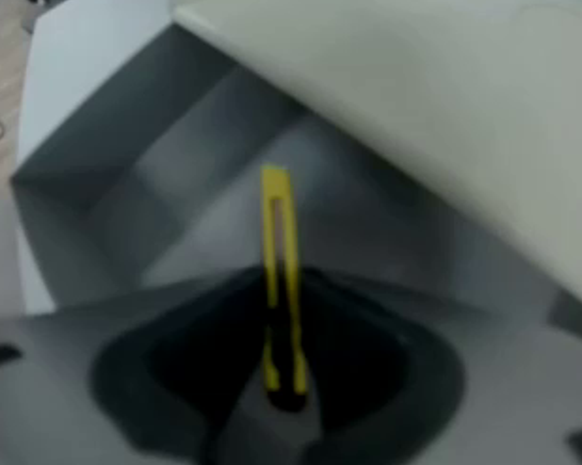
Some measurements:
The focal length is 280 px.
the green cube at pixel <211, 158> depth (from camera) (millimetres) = Not visible.
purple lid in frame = No.
pixel of the open grey box = <115, 157>
